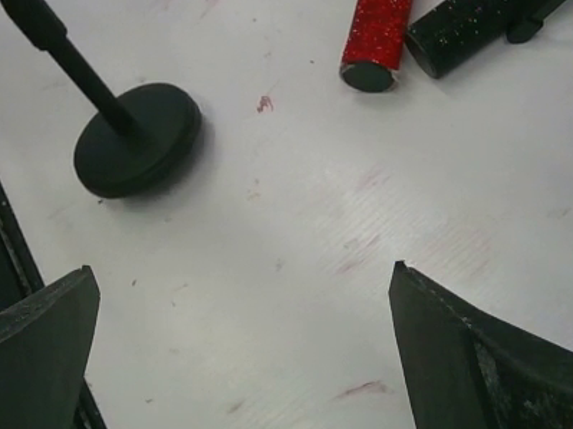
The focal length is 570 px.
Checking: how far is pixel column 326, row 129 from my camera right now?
41.1 cm
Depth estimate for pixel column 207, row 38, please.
50.4 cm
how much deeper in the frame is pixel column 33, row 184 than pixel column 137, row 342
11.8 cm
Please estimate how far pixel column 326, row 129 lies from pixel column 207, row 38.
16.9 cm
